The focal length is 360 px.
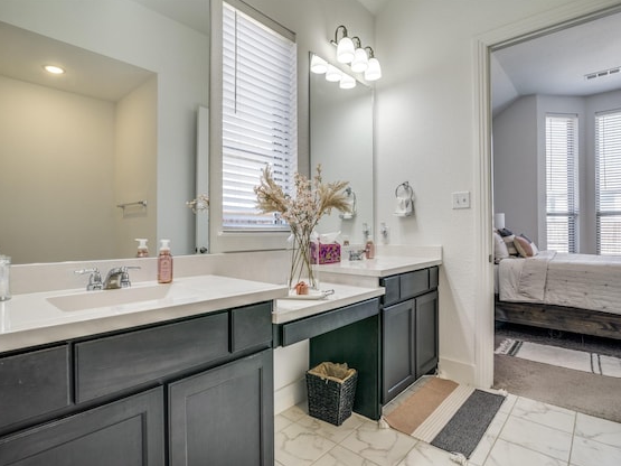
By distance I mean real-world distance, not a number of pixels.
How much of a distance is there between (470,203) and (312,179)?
106 cm

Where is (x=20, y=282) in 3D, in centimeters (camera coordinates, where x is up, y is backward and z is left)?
(-16, -112, 93)

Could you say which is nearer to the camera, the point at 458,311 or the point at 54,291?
the point at 54,291

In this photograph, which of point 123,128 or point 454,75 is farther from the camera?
point 454,75

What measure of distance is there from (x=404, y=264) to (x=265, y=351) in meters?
1.14

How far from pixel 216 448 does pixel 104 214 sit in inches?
36.4

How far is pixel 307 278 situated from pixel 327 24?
5.50 ft

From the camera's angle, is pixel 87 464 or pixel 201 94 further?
pixel 201 94

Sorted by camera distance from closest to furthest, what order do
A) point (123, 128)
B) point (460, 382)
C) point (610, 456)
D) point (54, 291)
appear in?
point (54, 291) < point (123, 128) < point (610, 456) < point (460, 382)

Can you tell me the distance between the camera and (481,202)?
7.64 ft

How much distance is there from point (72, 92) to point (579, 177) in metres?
6.46

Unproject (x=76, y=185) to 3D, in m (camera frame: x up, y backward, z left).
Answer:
(0.18, -1.30, 0.87)

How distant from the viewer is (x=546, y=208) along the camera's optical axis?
5.48 metres

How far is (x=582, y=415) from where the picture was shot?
2014mm

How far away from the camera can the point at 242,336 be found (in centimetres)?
113

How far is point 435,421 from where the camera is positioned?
192cm

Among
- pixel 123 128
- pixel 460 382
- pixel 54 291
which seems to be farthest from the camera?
pixel 460 382

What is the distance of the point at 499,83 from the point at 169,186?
486cm

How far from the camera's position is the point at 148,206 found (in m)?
1.46

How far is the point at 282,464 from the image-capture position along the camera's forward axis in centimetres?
158

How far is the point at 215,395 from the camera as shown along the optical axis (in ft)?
3.47

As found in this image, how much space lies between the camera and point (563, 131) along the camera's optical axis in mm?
5523

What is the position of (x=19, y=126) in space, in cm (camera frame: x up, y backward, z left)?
(36, -116, 97)
